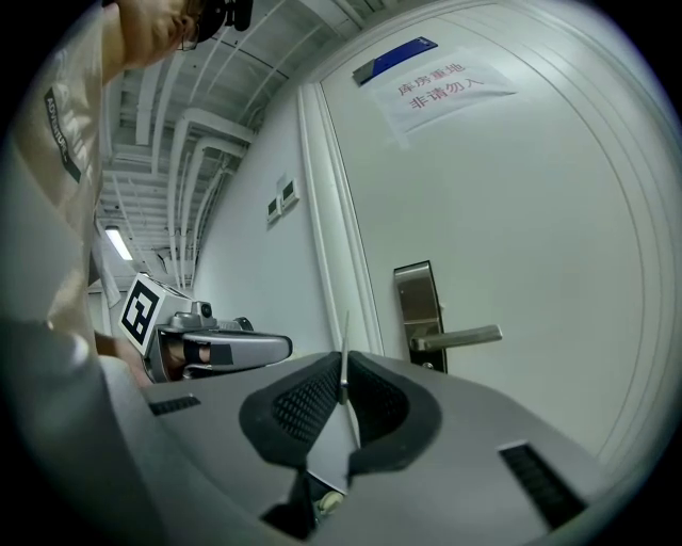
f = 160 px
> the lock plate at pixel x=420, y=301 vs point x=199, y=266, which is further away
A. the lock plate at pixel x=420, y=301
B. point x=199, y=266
B
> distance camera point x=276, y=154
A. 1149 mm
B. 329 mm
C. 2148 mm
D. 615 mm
D
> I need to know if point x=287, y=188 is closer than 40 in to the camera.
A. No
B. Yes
B
